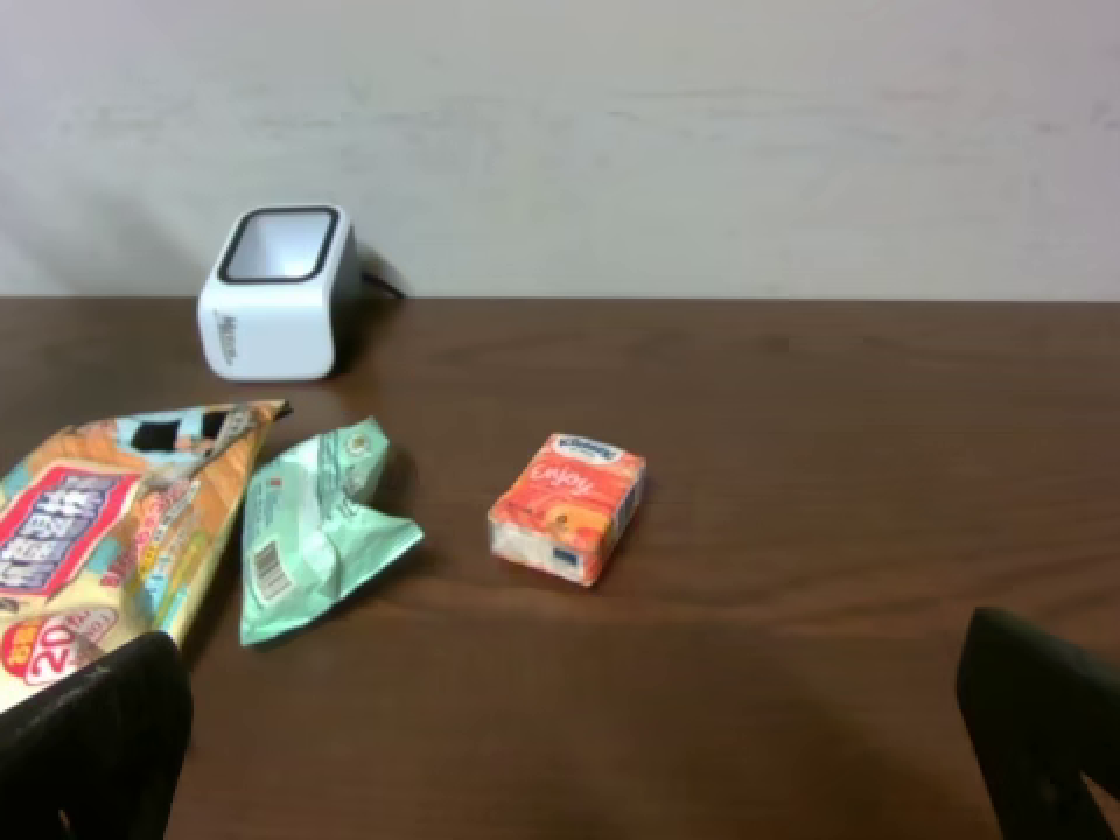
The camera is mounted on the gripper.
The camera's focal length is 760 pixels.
The orange carton has a depth from the camera of thirty-three centimetres.
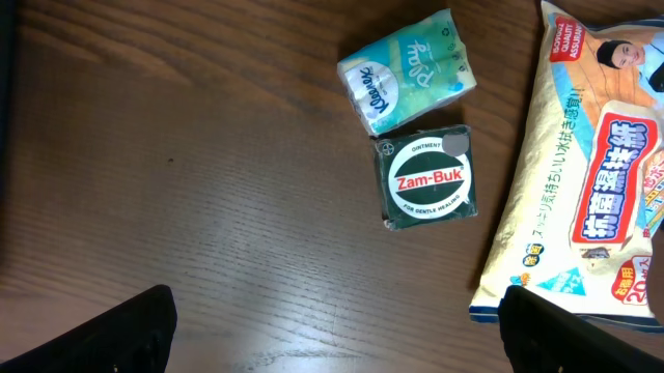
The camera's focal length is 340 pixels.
The green packet @ [407, 76] has a depth from the camera of twenty centimetres.
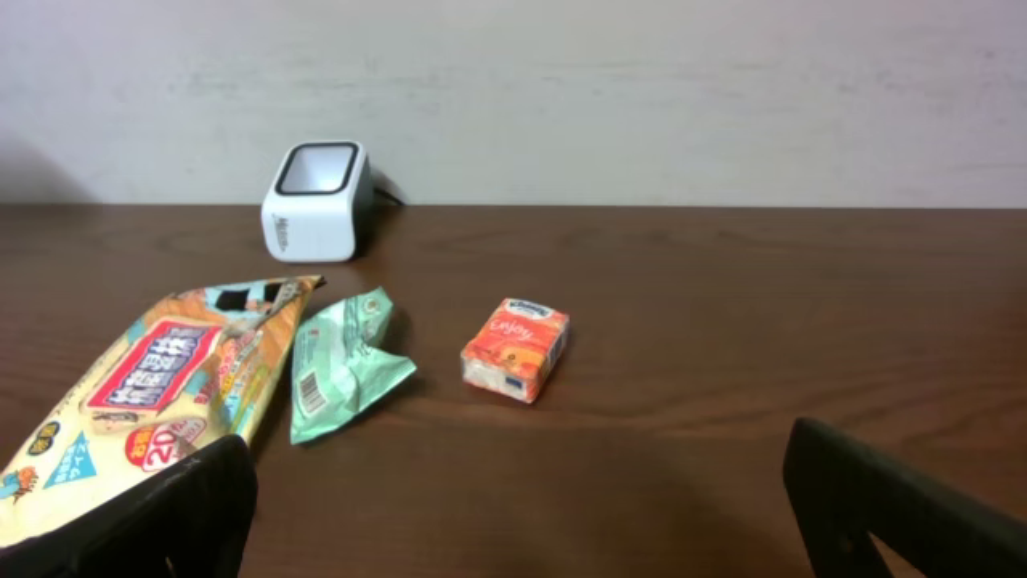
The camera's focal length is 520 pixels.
The green packet has a depth from the camera of thirty-one centimetres.
